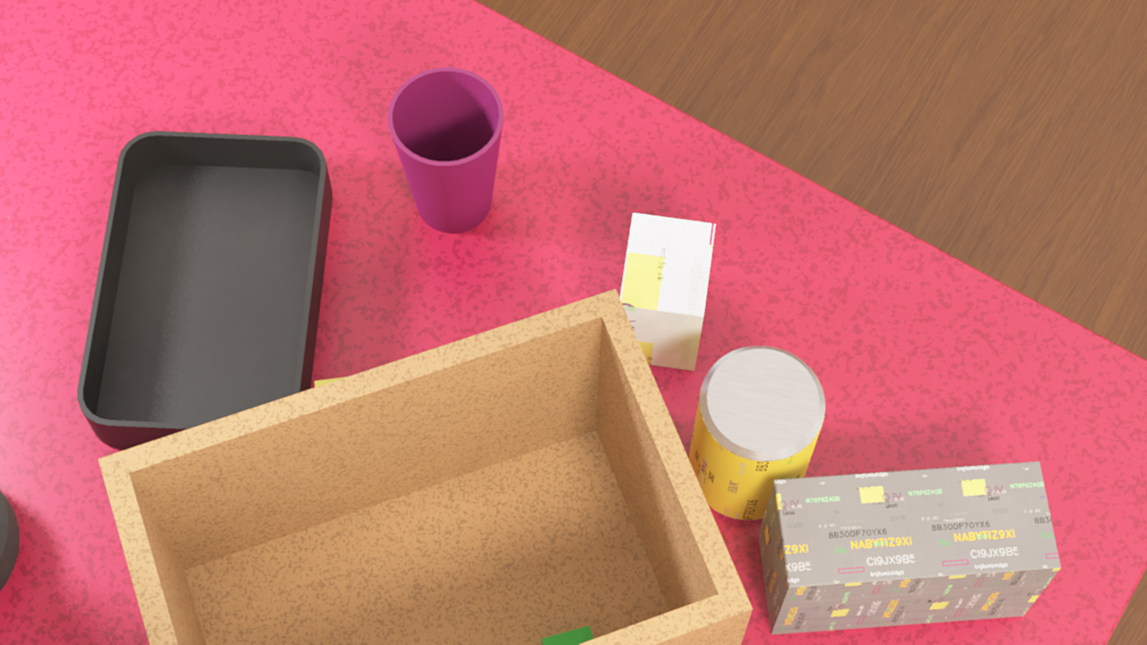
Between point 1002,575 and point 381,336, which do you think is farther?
point 381,336

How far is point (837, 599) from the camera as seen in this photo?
3.529 feet

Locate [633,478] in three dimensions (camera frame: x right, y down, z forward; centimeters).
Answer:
(3.6, 9.4, 110.6)

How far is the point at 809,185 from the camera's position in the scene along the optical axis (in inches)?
50.06

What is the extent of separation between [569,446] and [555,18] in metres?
1.177

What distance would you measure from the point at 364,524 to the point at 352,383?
0.169 m

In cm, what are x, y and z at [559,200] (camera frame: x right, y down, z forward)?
(-1.0, -8.4, 126.5)

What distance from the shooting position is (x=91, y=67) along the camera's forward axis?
1.308 meters

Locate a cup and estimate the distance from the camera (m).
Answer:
[447, 133], 1.235 m

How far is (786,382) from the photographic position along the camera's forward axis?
1.086 meters

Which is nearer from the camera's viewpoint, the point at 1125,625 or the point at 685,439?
the point at 685,439

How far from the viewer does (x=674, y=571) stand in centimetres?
107.4

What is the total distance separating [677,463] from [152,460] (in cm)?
28.4

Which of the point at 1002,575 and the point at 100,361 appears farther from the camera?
the point at 100,361

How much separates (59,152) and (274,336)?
0.700 ft

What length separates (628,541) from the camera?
3.788ft

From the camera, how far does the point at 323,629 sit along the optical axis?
3.701ft

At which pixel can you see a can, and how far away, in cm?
(754, 427), 107.3 cm

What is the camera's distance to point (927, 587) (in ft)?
3.501
